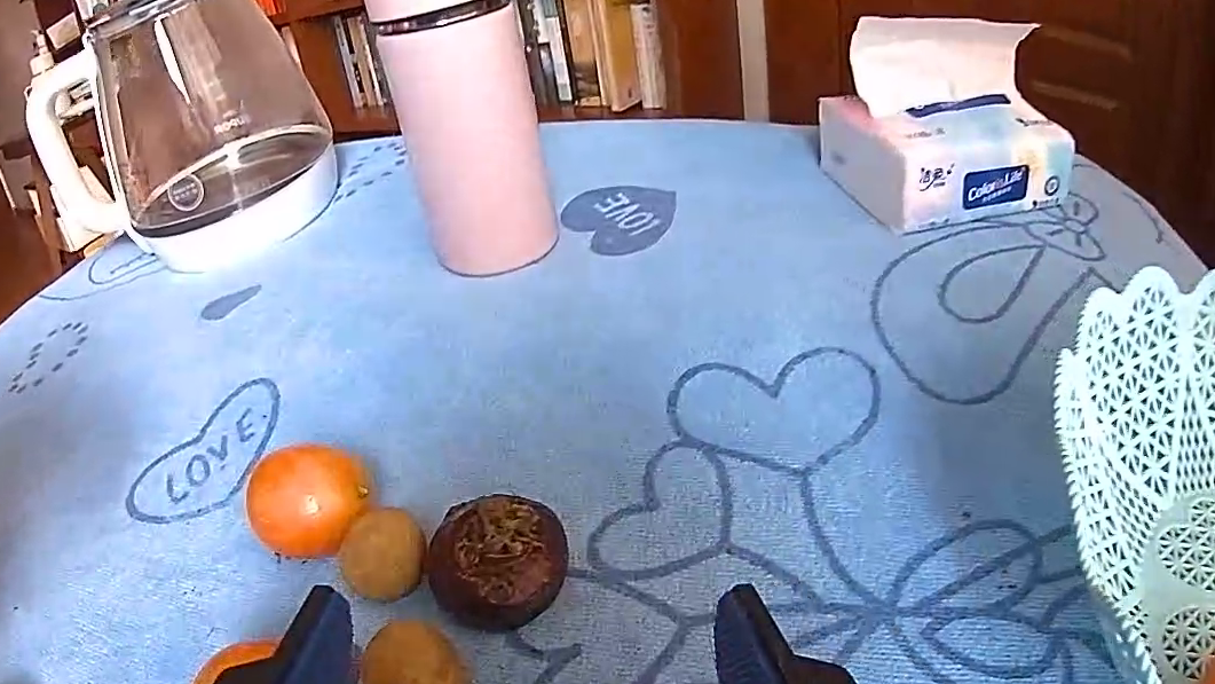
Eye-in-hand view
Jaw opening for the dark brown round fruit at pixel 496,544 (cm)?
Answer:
approximately 3.9 cm
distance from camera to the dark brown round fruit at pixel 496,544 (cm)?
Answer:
approximately 18.9 cm
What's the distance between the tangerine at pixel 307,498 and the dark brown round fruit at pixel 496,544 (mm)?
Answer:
approximately 63 mm
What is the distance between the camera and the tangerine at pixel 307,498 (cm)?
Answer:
approximately 20.8 cm
